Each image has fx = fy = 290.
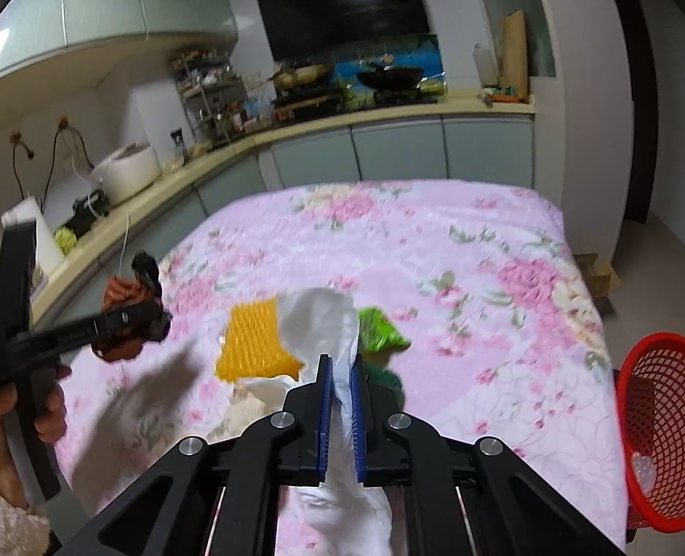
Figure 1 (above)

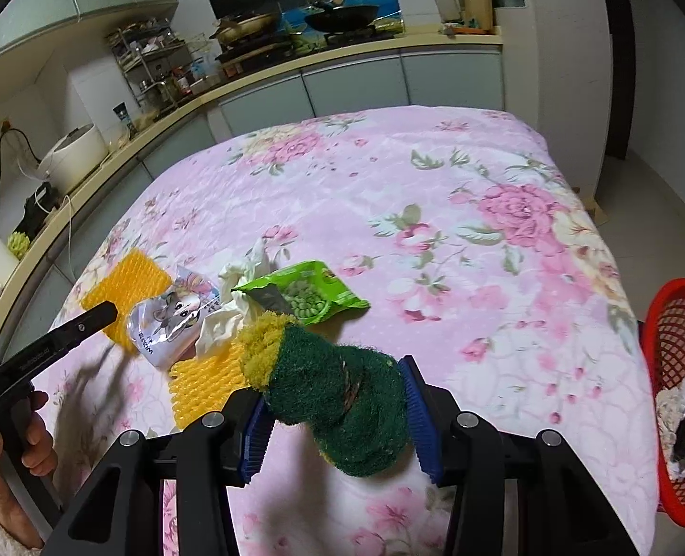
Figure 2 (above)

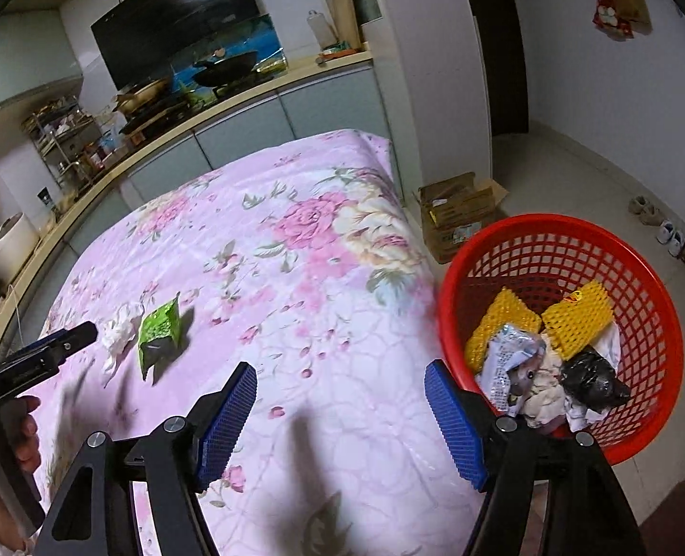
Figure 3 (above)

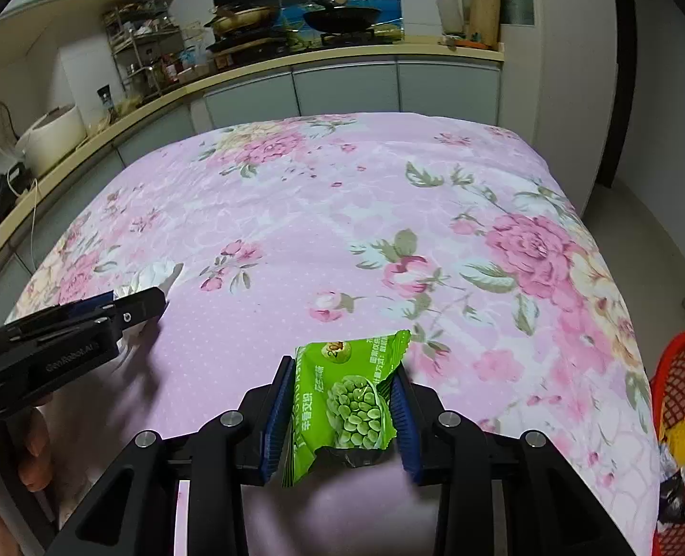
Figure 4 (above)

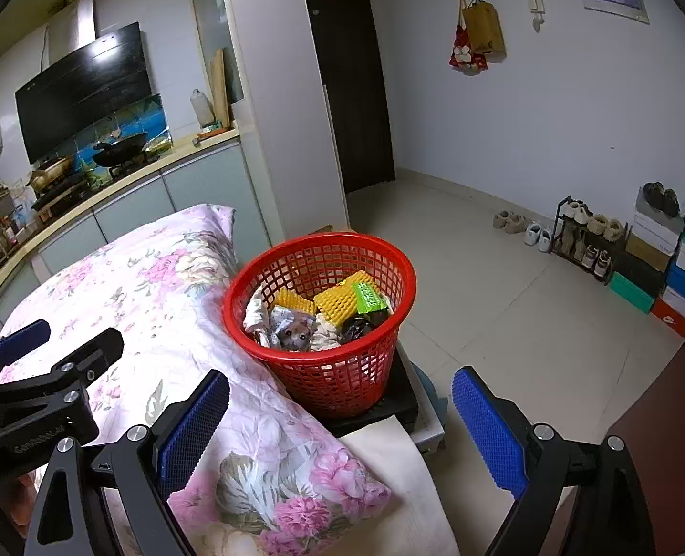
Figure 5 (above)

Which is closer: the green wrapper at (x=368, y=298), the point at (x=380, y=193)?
The green wrapper at (x=368, y=298).

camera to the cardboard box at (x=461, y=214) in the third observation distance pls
96.7 cm.

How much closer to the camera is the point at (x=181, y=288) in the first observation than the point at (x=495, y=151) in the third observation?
123.1 cm.

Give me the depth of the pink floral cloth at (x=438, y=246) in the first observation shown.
33.3 cm.

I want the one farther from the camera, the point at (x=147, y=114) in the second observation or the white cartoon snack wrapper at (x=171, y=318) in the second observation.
The point at (x=147, y=114) in the second observation.

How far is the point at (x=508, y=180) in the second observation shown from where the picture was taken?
21.7 cm.

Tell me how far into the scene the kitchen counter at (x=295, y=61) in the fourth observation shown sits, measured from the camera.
81.0 cm.

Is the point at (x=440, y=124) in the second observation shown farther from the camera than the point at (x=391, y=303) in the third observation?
Yes.

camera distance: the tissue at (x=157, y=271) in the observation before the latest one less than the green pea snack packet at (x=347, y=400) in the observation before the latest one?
No.

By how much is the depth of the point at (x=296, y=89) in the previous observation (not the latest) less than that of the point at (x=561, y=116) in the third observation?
51.0 cm.

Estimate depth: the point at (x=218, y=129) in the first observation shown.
125.6 cm.

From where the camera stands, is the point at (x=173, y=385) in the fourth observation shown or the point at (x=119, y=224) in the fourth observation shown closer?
The point at (x=173, y=385) in the fourth observation shown.

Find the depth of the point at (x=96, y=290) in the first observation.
51.0 cm.

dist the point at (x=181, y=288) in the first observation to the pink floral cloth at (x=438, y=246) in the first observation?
36.4 cm.

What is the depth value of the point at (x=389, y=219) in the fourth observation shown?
19.7 cm.

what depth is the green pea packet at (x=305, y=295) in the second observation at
15.7 cm.

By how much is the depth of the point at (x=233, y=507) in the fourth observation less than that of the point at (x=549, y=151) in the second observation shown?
69.1 cm.

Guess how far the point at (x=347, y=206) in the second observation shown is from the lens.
24.6 cm.

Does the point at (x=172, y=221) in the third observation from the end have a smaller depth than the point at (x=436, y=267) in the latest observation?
Yes.

